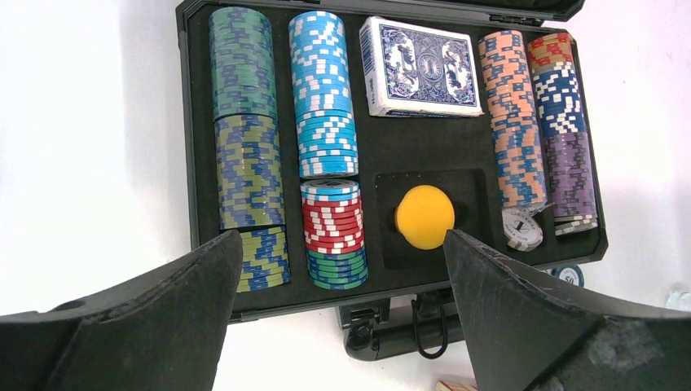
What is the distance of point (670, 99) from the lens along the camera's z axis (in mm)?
426

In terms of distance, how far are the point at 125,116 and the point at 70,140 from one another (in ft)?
0.12

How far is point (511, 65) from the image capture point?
0.27 meters

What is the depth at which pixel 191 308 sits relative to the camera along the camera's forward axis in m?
0.10

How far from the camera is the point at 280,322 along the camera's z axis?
263 mm

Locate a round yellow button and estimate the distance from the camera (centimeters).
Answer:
[424, 216], 26.8 centimeters

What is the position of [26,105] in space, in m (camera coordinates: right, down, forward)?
(-0.213, -0.061, 0.231)

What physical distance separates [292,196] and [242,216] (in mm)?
37

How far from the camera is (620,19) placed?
1.361 ft

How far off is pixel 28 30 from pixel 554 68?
0.39 metres

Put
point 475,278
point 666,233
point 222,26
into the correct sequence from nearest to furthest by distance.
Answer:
point 475,278 < point 222,26 < point 666,233

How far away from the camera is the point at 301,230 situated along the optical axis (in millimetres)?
226

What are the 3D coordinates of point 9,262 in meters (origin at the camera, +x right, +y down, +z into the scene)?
(-0.213, 0.042, 0.219)

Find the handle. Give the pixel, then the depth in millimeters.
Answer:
(407, 329), 272 millimeters

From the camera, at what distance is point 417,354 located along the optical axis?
294 millimetres

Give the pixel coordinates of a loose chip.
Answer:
(568,275)

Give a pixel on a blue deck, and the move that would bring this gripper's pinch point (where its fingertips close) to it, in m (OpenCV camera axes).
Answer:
(420, 66), offset (0.054, -0.111, 0.101)

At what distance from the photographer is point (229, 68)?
0.21 m

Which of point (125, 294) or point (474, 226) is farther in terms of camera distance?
point (474, 226)

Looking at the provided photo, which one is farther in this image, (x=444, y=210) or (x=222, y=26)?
(x=444, y=210)

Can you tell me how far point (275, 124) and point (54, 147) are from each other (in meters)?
0.15
